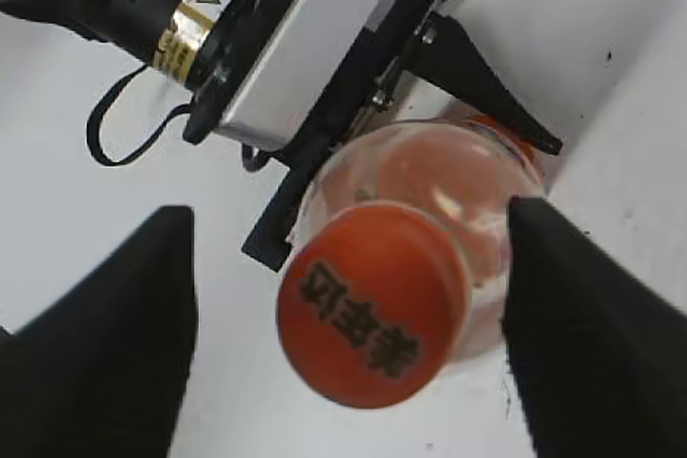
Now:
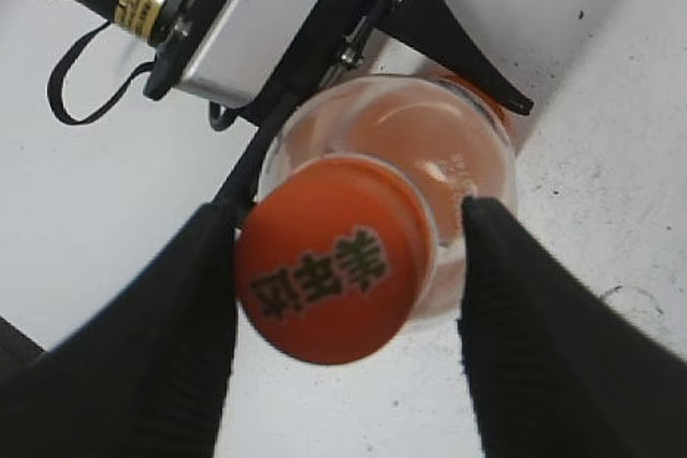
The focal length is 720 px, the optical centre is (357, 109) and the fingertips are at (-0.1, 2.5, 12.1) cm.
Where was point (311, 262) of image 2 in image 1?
[347, 311]
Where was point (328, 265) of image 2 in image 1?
[365, 311]
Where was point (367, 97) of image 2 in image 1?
[400, 144]
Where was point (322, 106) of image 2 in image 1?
[358, 152]
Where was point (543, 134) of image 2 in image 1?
[573, 174]
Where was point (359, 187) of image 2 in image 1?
[395, 234]
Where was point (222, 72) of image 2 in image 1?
[259, 117]
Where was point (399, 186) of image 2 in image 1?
[433, 232]
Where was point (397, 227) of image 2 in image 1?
[433, 273]
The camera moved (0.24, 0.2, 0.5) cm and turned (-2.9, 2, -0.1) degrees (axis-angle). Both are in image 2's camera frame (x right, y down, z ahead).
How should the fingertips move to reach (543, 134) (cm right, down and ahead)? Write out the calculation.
Same point in image 1: (573, 174)
Lens distortion: small
With the camera's turn undone = (573, 174) rotated by (2.9, -2, 0.1) degrees = (545, 137)
Parallax in y = 137 − 134 = 3 px, too small to triangulate
Depth ≈ 33.3 cm
Right of the camera = (x − centre x) × depth / focal length = (543 − 357) × 33.3 / 720 = 8.6 cm
Down from the camera = (y − centre y) × depth / focal length = (134 − 109) × 33.3 / 720 = 1.2 cm
Offset = (right, down, depth) − fingertips = (8.6, 1.2, 33.3) − (-0.1, 2.5, 12.1) = (8.7, -1.3, 21.2) cm
Would the fingertips close on that exact spot? no
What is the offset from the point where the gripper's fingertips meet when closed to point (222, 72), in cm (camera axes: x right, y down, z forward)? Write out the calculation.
Same point in image 1: (259, 117)
Lens distortion: small
With the camera's turn undone = (259, 117) rotated by (2.9, -2, 0.1) degrees = (233, 80)
Parallax in x = 233 − 222 = 11 px
Pixels from centre = 233 − 357 = -124 px
Depth = (focal length × move right − pixels from centre × move ahead) / parallax = (720 × 0.24 − (-124) × 0.5) / 11 = (172.8 − (-62)) / 11 = 234.8 / 11 = 21.3 cm
Right of the camera = (x − centre x) × depth / focal length = (222 − 357) × 21.3 / 720 = -4.0 cm
Down from the camera = (y − centre y) × depth / focal length = (72 − 109) × 21.3 / 720 = -1.1 cm
Offset = (right, down, depth) − fingertips = (-4.0, -1.1, 21.3) − (-0.1, 2.5, 12.1) = (-3.9, -3.6, 9.2) cm
Would the fingertips close on that exact spot? no
